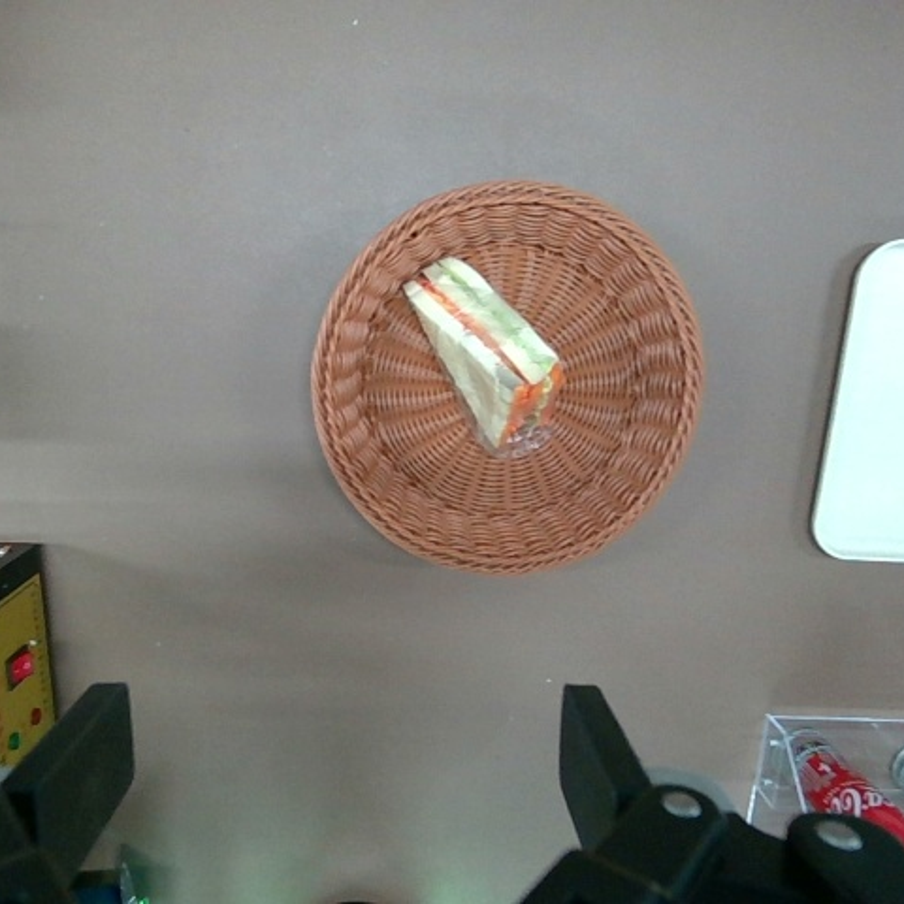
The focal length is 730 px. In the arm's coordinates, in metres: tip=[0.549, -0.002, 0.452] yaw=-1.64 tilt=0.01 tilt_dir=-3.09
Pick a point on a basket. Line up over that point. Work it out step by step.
Basket: pixel (366, 417)
Spot straight below the gripper: (387, 431)
Gap right in the image ≈ -0.017 m
Gap up in the image ≈ 0.013 m
Image right, in the arm's axes = (cos(yaw), sin(yaw)) = (cos(-1.64), sin(-1.64)) = (-0.069, -0.998)
Image up, in the arm's axes = (-sin(yaw), cos(yaw)) = (0.998, -0.069)
Move = gap right × image right + gap up × image up = -0.017 × (-0.069, -0.998) + 0.013 × (0.998, -0.069) = (0.014, 0.016) m
Goal = tip + move = (0.549, -0.002) + (0.014, 0.016) = (0.563, 0.014) m
Distance to move = √(0.014² + 0.016²) = 0.021 m
Lined up before the move (within 0.02 m)? 0.021 ≥ 0.02, so no
